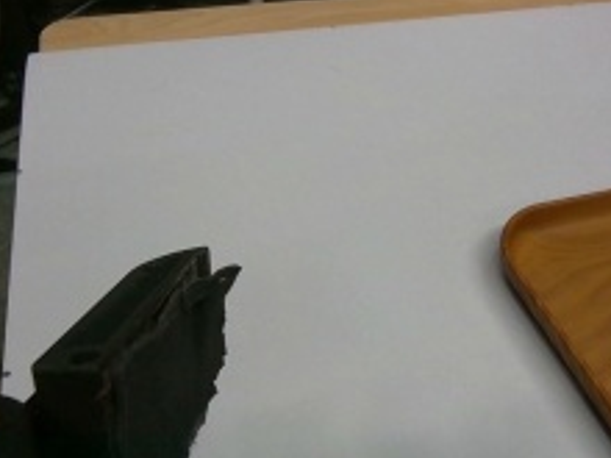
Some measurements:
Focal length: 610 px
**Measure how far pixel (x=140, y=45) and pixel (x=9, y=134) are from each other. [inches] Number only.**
48

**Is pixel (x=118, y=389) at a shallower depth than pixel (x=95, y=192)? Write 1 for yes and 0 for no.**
1

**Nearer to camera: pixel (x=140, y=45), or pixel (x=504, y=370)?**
pixel (x=504, y=370)

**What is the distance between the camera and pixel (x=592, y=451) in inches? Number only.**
8

